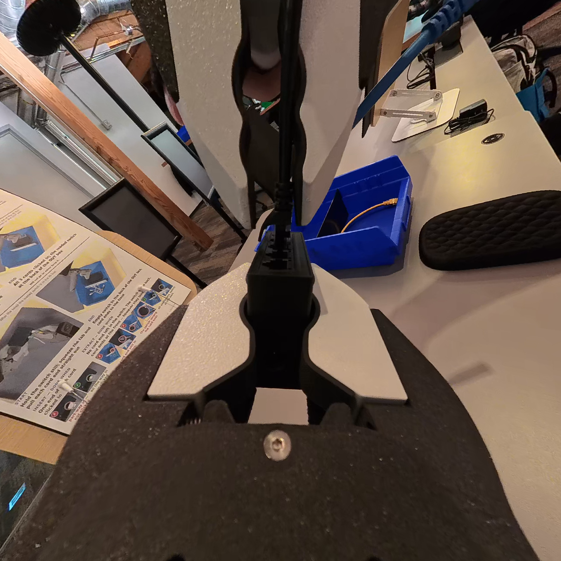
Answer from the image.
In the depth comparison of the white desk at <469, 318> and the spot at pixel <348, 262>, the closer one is the white desk at <469, 318>.
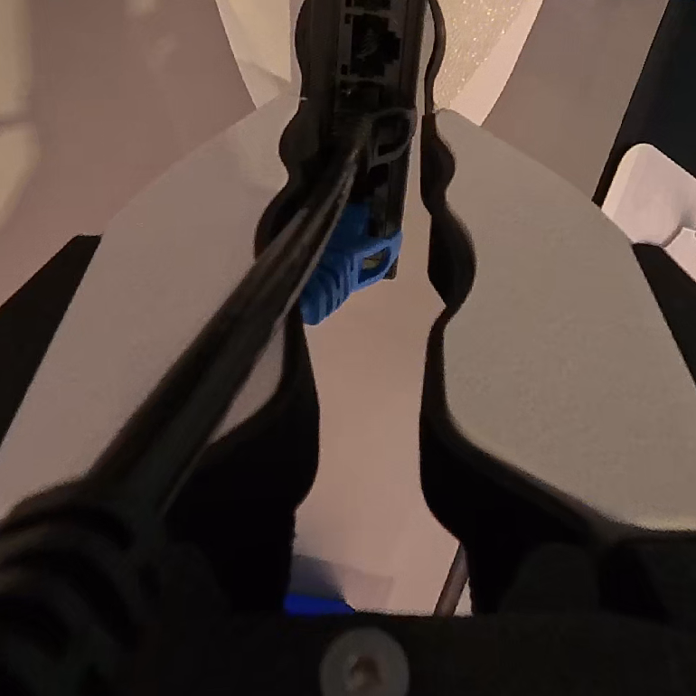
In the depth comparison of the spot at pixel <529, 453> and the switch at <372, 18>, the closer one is the spot at pixel <529, 453>.
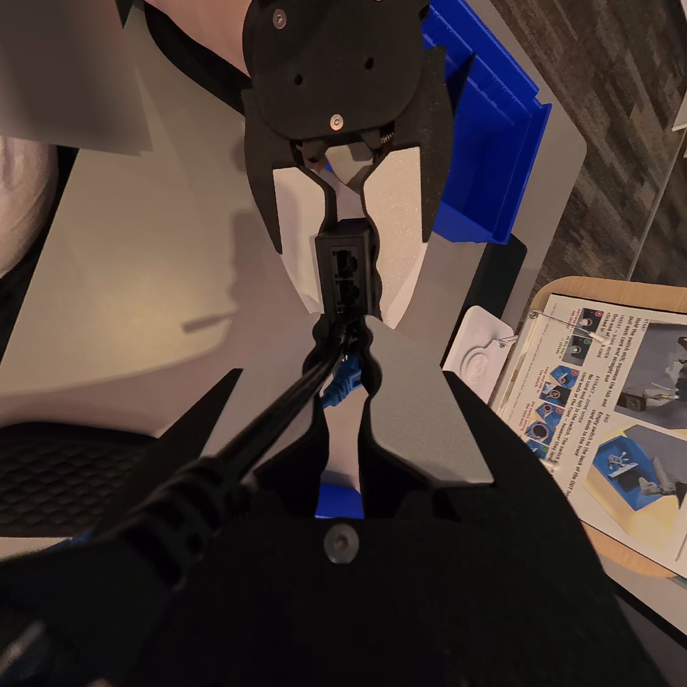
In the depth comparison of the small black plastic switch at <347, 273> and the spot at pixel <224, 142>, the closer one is the small black plastic switch at <347, 273>.
